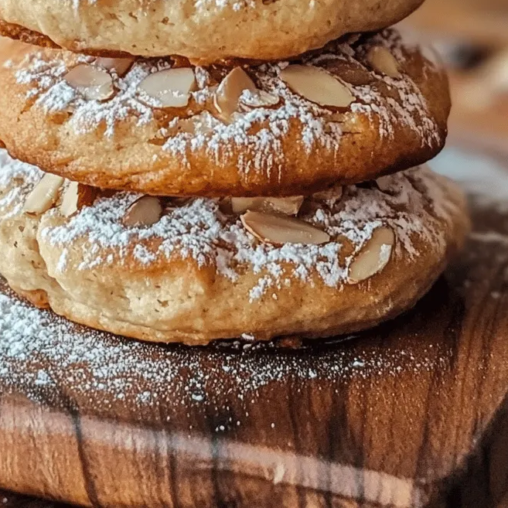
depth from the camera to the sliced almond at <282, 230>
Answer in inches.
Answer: 10.9
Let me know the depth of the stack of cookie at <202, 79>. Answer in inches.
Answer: 10.7
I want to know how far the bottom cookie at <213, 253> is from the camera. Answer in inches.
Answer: 10.7
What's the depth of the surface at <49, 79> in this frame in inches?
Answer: 11.0
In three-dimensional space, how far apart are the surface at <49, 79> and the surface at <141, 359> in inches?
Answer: 1.8
